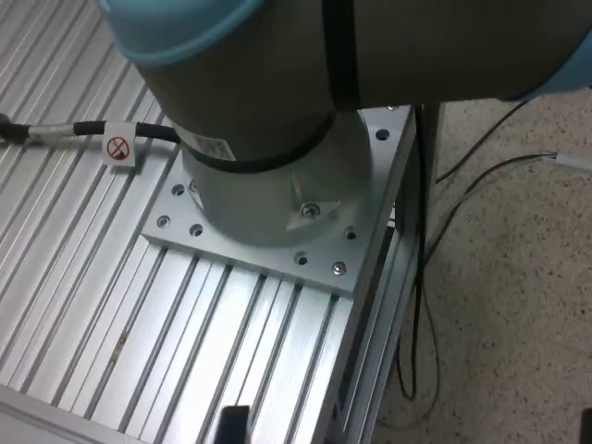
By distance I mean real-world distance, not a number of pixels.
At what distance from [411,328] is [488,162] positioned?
442 millimetres

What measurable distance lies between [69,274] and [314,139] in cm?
25.3

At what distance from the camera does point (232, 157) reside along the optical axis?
1.135 feet

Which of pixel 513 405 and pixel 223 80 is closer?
pixel 223 80

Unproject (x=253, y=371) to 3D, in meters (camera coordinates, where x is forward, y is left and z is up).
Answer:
(0.422, 0.031, -0.110)

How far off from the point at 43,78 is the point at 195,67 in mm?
386

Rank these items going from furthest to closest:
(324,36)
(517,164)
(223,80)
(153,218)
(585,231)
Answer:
(517,164), (585,231), (153,218), (223,80), (324,36)

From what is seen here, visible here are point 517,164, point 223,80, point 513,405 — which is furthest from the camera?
point 517,164

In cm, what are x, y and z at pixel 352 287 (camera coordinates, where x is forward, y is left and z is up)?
(41.5, -4.3, -4.7)

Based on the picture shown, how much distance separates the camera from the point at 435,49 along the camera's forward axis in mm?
243

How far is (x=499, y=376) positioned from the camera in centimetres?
113.6

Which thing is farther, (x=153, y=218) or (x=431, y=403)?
(x=431, y=403)

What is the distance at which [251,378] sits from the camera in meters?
0.420

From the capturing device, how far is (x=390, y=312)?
3.712ft

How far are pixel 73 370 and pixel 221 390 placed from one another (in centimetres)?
12.2

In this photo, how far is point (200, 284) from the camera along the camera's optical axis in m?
0.456

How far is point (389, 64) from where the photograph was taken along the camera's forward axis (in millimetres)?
252

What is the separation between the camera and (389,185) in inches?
17.92

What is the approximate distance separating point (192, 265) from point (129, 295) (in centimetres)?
5.5

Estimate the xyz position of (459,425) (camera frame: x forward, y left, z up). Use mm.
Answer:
(1113, -320, -393)

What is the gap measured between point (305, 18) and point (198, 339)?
10.88 inches

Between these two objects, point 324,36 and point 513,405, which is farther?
point 513,405

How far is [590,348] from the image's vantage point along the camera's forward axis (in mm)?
1132
